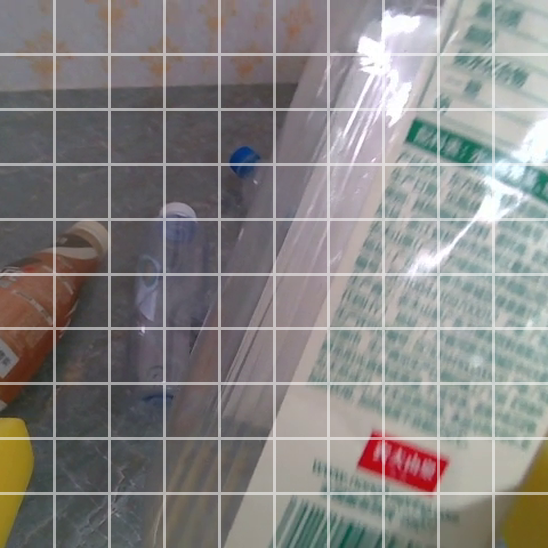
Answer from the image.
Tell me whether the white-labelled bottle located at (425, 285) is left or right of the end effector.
right
